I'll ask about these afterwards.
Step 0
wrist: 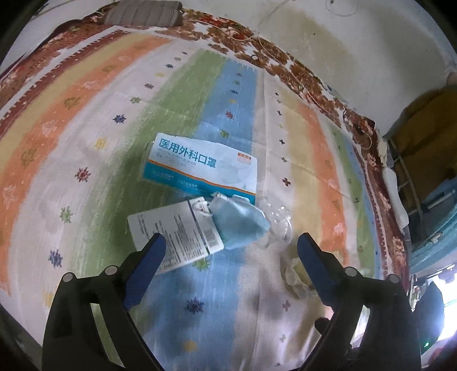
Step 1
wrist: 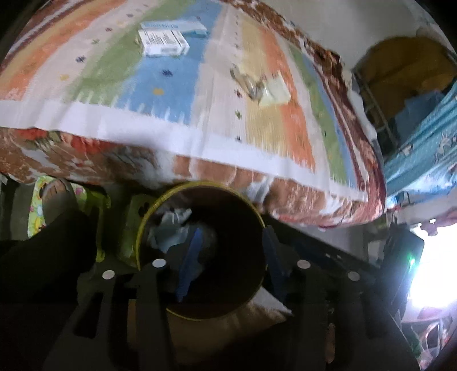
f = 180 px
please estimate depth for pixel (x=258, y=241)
34.6 cm
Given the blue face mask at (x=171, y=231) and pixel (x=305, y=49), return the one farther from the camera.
Pixel (x=305, y=49)
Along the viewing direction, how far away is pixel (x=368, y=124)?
79.1 cm
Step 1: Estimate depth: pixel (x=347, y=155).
54.4 cm
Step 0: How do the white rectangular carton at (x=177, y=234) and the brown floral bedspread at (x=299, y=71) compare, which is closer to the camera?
The white rectangular carton
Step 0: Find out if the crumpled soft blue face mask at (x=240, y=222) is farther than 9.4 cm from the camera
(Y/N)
Y
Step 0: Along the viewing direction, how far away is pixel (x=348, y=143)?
71.3 cm
